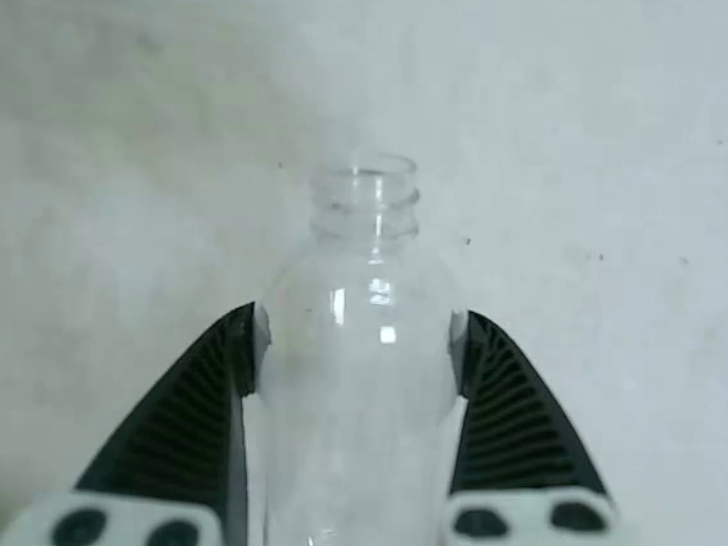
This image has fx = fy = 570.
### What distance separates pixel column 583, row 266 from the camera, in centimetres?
In camera coordinates, pixel column 583, row 266 has a depth of 18.3 cm.

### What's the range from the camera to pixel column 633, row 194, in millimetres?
From where the picture was taken, pixel column 633, row 194 is about 175 mm away.

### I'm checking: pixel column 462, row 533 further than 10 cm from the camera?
No.

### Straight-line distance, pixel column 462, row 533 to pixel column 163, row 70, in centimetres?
As the crow flies, pixel column 462, row 533 to pixel column 163, row 70 is 14.4 cm.

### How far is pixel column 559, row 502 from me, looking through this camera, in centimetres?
Along the camera's viewing axis, pixel column 559, row 502 is 7.9 cm out.

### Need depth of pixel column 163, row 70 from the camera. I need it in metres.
The distance between the lens and pixel column 163, row 70 is 0.162 m.

